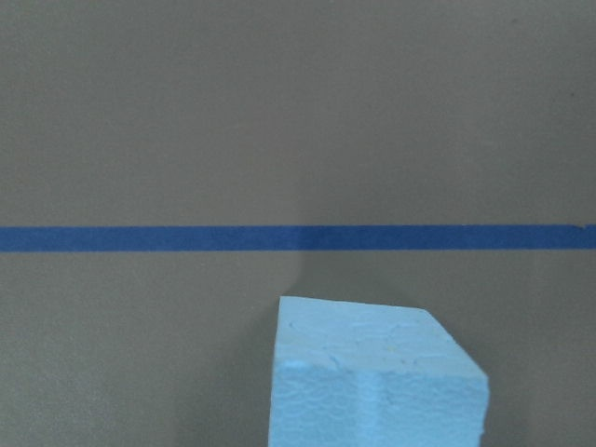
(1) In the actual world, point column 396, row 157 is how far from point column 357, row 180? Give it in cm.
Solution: About 1.7 centimeters.
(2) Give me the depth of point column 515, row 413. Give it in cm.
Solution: The camera is 18.1 centimeters from point column 515, row 413.
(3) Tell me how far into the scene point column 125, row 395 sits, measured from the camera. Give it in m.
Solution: About 0.177 meters from the camera.
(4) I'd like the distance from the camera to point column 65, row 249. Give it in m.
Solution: About 0.169 meters.
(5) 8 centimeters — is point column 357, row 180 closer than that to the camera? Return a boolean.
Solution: False
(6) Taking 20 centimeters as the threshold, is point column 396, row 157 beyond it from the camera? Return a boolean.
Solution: False
